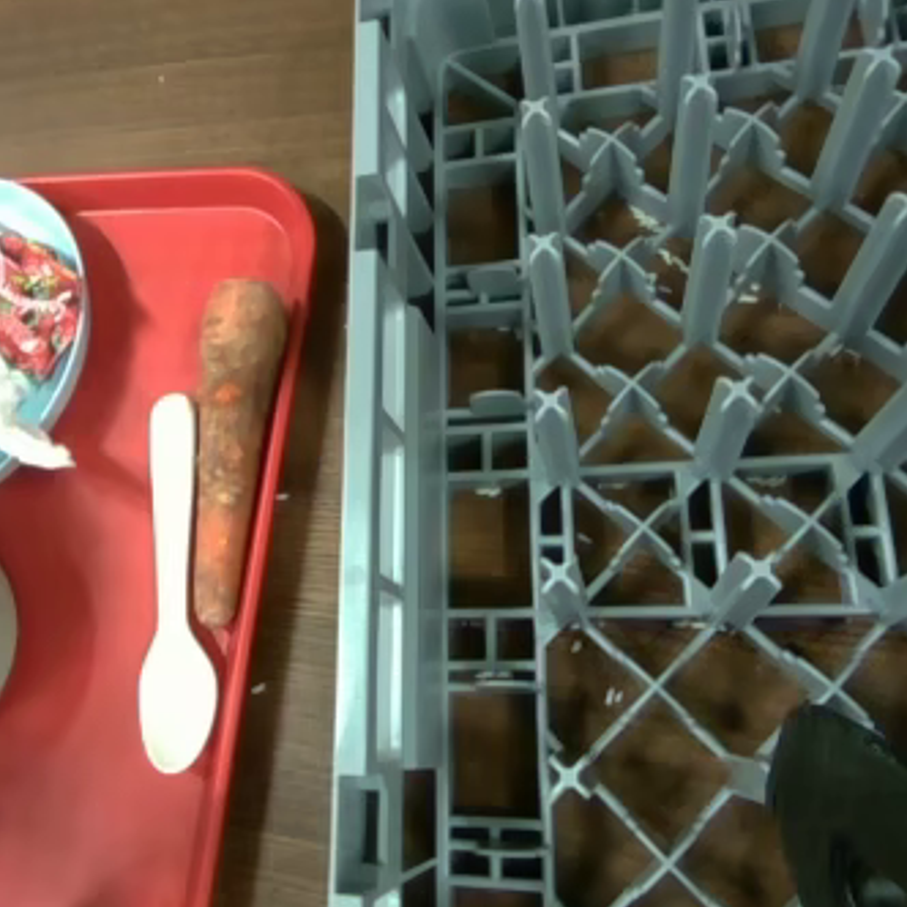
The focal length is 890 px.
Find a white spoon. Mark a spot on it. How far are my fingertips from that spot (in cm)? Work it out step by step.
Where the fingertips would meet: at (350, 747), depth ≈ 9.5 cm
White spoon: at (176, 695), depth ≈ 35.1 cm
Ahead = object depth - fingertip depth = 35.1 - 9.5 = 25.6 cm
Right of the fingertips ≈ -6.9 cm
Down from the fingertips ≈ 7.4 cm
Distance = √(ahead² + right² + down²) = √(25.6² + (-6.9)² + 7.4²) = 27.5 cm
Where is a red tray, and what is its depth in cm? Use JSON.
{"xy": [77, 834], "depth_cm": 35.2}
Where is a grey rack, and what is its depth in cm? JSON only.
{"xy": [594, 69], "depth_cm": 39.3}
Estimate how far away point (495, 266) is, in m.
0.357
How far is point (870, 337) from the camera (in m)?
0.315
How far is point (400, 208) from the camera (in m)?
0.326
